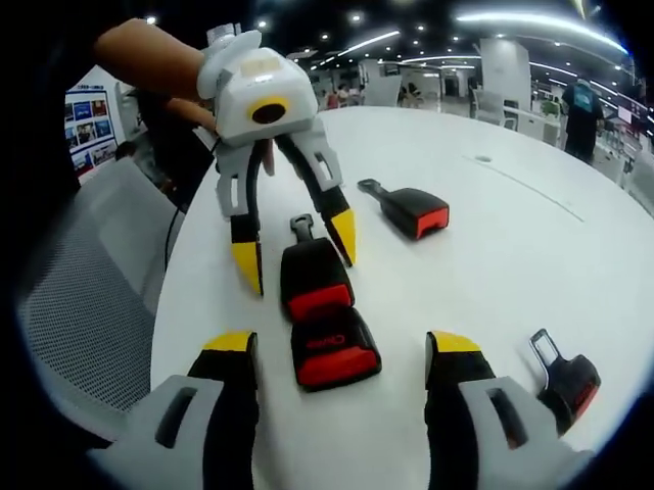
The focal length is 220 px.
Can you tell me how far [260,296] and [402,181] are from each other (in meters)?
0.28

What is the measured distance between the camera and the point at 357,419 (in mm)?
99

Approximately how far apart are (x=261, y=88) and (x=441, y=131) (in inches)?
27.36

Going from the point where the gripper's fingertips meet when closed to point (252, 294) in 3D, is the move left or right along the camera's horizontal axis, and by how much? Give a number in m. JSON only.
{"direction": "left", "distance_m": 0.082}

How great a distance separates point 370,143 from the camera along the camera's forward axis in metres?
0.54

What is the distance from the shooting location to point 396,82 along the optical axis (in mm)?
1240

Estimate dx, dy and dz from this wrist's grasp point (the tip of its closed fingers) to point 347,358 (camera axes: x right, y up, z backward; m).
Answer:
(0.004, -0.004, 0.015)

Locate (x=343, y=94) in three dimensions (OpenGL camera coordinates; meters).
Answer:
(0.256, 3.591, -4.362)

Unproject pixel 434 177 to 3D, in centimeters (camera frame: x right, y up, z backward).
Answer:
(17.4, 11.2, -33.1)

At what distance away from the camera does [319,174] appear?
17.6cm

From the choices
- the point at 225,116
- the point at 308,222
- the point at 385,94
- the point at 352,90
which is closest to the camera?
the point at 225,116

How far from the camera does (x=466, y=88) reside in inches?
134.00

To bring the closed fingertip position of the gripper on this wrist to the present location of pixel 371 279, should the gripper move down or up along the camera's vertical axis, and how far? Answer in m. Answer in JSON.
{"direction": "up", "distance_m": 0.029}

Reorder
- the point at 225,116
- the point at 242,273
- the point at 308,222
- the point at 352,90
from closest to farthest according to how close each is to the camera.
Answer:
the point at 225,116 < the point at 242,273 < the point at 308,222 < the point at 352,90

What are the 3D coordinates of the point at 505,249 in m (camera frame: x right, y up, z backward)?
(0.185, -0.008, -0.179)

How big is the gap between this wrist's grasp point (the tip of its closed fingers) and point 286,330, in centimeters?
5.5

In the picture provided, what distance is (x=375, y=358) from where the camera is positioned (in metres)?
0.11

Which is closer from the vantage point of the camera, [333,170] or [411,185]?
[333,170]

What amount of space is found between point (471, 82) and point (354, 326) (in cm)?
556.9

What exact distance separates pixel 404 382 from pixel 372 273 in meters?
0.10

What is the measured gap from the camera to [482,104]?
5.695 ft

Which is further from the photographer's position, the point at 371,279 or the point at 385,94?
the point at 385,94

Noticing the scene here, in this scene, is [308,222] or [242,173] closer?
[242,173]

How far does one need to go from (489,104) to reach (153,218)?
305.3 centimetres

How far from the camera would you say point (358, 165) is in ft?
1.37

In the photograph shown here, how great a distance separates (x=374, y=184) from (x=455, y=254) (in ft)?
0.56

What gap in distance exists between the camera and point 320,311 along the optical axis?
147 mm
